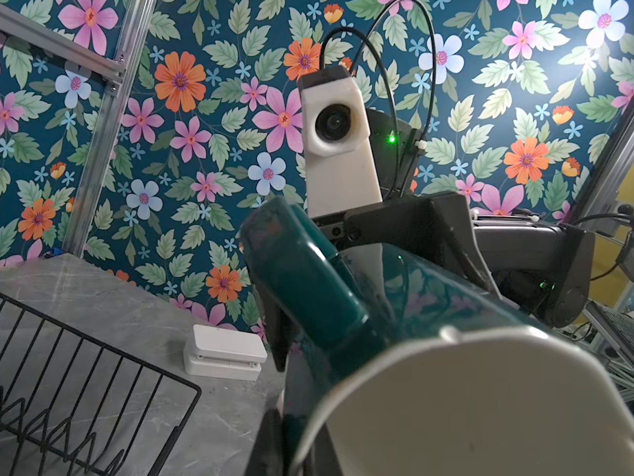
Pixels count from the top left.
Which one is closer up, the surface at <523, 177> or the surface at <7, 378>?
The surface at <7, 378>
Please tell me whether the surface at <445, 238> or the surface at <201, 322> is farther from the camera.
The surface at <201, 322>
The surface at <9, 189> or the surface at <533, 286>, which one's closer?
The surface at <533, 286>
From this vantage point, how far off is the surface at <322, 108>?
7.3 inches
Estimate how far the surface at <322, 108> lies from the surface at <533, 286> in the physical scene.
15.3 inches
